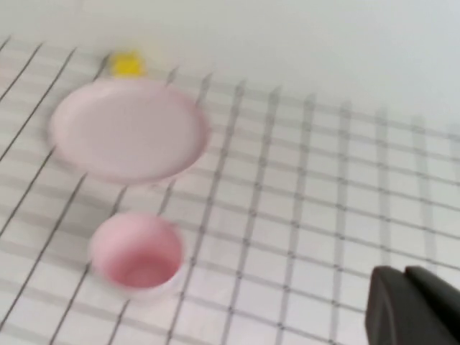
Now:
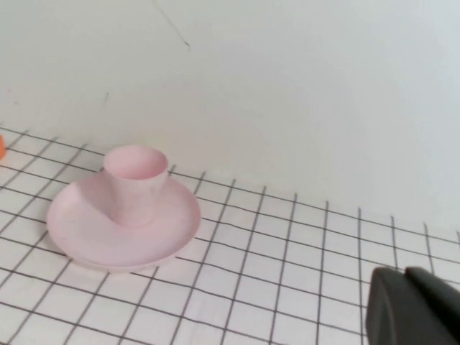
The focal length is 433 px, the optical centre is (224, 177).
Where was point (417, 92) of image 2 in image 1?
out of view
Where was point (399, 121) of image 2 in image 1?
[419, 29]
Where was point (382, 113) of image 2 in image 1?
[401, 21]
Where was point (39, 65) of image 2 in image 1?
out of view
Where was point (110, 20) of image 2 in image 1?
out of view
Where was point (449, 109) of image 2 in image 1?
out of view
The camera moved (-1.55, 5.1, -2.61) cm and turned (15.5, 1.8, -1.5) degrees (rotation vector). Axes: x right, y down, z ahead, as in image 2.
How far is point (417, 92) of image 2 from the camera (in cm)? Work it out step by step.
Match in image 1: out of view, so can't triangulate
Depth ≈ 55.5 cm
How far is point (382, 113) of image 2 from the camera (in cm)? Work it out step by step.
Match in image 1: (401, 21)
Lens distortion: small
Without the rotation = (401, 21) rotated by (-15.5, -1.8, 1.5) degrees = (378, 150)
Shift in y = 150 − 113 = 37 px
Pixels from centre = 150 − 177 = -27 px
Depth = (focal length × move down − pixels from centre × move ahead) ÷ shift = (433 × 5.1 − (-27) × (-2.61)) ÷ 37 = (2208.3 − 70.47) ÷ 37 = 2137.83 ÷ 37 = 57.8 cm
